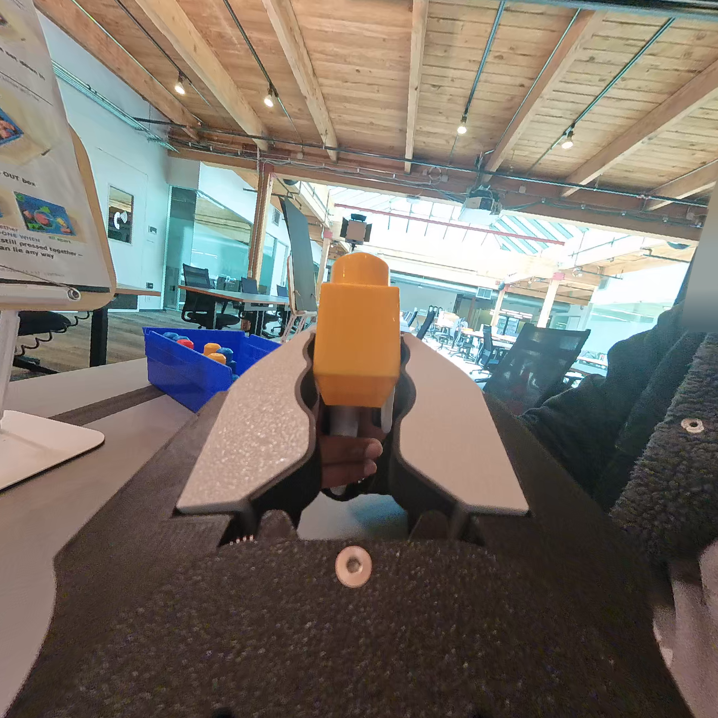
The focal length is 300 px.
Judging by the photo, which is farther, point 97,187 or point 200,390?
point 97,187

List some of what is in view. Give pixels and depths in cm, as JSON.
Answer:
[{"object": "grey table", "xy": [58, 505], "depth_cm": 25.8}, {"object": "blue bin", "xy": [182, 369], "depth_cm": 47.9}, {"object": "block", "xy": [357, 349], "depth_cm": 10.9}, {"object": "white sign stand", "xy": [39, 439], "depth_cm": 33.4}]

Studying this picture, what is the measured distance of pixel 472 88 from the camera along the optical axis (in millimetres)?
3227

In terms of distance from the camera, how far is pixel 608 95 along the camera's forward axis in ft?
9.825

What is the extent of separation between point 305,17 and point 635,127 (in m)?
3.600

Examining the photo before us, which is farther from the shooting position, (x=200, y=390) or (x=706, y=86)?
(x=706, y=86)

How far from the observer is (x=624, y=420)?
12.21 inches

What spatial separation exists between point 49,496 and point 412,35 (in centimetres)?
376.2

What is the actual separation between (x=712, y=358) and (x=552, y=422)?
142mm

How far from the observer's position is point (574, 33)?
233.6 centimetres

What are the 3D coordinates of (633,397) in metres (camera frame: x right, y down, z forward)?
(0.285, 0.040, 0.313)

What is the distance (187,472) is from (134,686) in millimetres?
35

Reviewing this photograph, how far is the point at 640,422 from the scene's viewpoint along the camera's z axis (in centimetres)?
28.6

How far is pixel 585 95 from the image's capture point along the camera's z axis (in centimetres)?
303.8

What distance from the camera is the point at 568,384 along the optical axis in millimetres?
2516

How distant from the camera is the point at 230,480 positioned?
0.066 meters

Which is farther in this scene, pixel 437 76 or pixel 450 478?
pixel 437 76

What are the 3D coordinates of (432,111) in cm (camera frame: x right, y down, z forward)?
(90.3, -302.9, 368.3)
